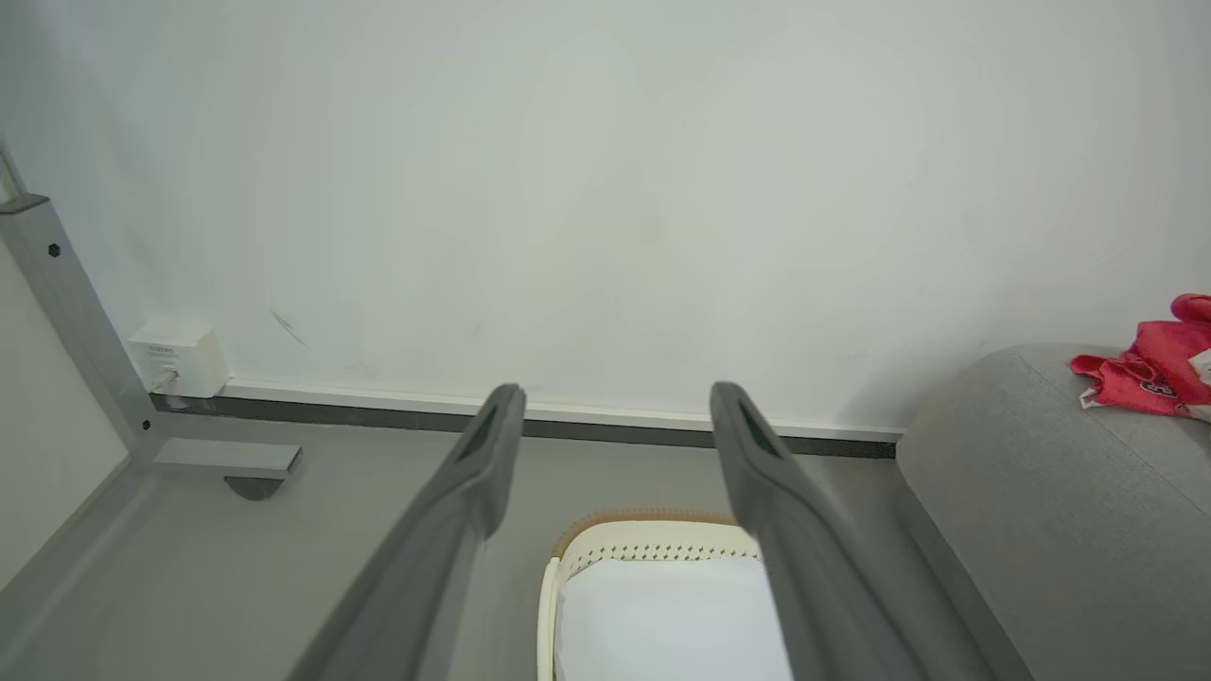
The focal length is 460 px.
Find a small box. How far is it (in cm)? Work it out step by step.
Pixel: (174, 343)
Edges: (163, 317), (192, 396)
Span in the image = √((192 − 163)² + (396 − 317)²) = 84 px
True span ≈ 11.5 cm
Depth = focal length × true span ÷ span in the image = 460 × 11.5 ÷ 84 = 63.0 cm
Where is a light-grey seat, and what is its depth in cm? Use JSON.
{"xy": [1057, 504], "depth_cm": 45.1}
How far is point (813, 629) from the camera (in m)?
0.06
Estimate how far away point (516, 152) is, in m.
0.52
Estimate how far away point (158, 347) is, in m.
0.58
